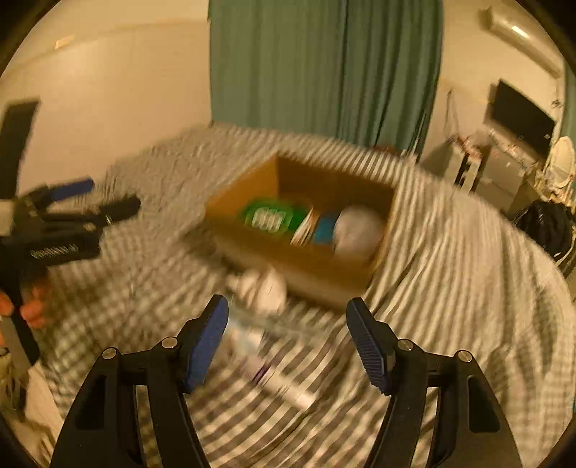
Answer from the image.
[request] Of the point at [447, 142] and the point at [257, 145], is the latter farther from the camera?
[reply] No
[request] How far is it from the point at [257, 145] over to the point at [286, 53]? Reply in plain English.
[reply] That's roughly 940 millimetres.
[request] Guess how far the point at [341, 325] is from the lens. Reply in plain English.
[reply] Close to 265 millimetres.
